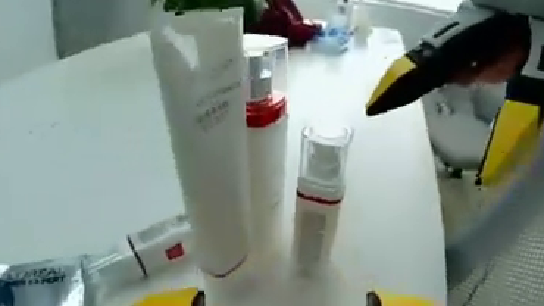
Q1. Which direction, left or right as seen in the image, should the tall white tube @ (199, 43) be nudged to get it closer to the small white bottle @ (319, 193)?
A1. right

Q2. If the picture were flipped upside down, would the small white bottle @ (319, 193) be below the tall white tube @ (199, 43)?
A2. no

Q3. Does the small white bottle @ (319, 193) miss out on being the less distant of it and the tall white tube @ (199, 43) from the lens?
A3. yes

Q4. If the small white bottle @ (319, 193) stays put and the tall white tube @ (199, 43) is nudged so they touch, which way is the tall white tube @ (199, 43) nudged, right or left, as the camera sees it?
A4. right

